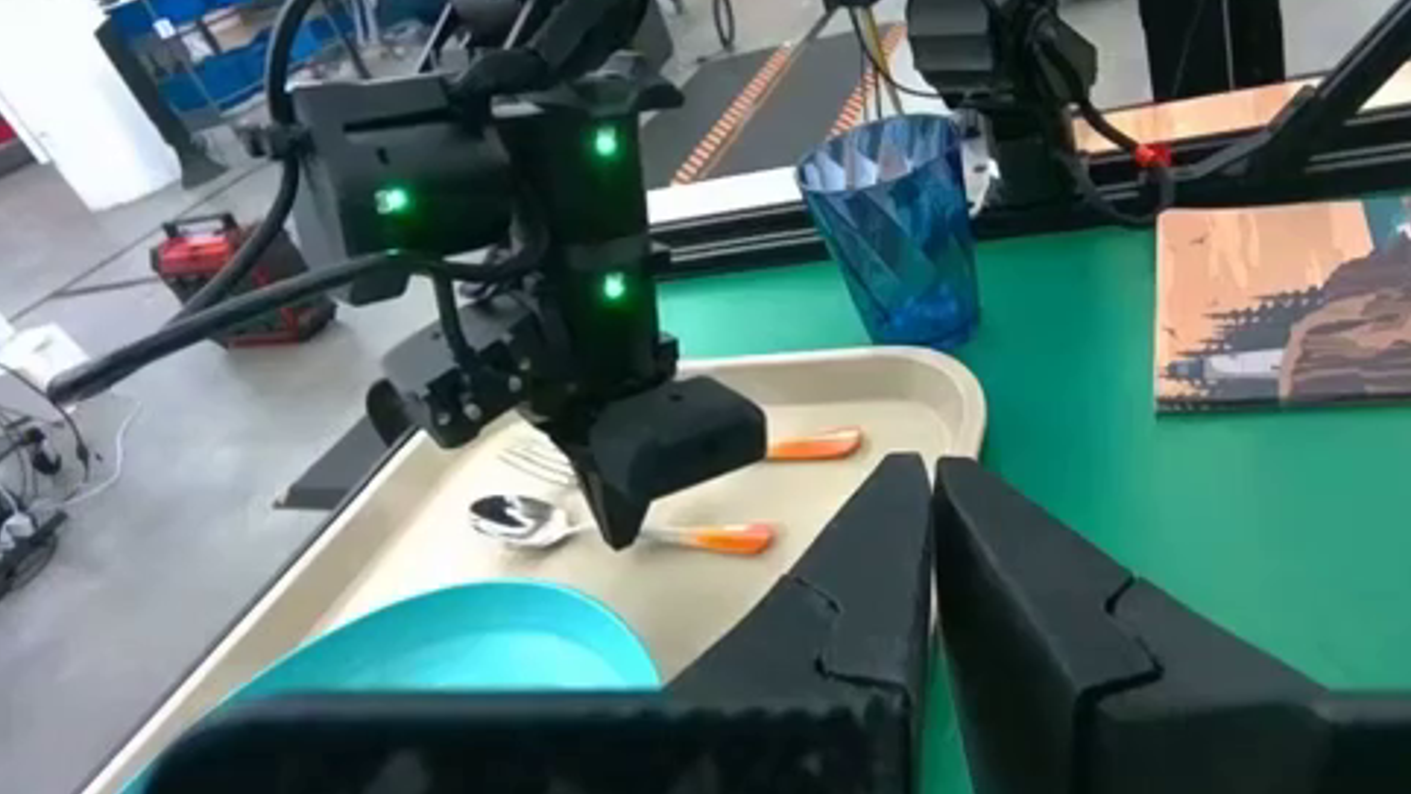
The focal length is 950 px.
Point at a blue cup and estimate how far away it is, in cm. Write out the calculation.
Location: (879, 177)
Endpoints: (826, 244), (968, 227)
Apparent size = √((968 − 826)² + (244 − 227)²) = 143 px
Actual size ≈ 7.6 cm
Distance = focal length × actual size ÷ apparent size = 950 × 7.6 ÷ 143 = 50.5 cm
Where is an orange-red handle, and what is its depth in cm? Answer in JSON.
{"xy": [742, 540], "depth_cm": 43.8}
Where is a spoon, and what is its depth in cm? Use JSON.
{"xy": [528, 522], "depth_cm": 50.4}
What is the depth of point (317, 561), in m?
0.499
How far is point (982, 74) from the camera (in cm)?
52.8
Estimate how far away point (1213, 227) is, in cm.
52.3
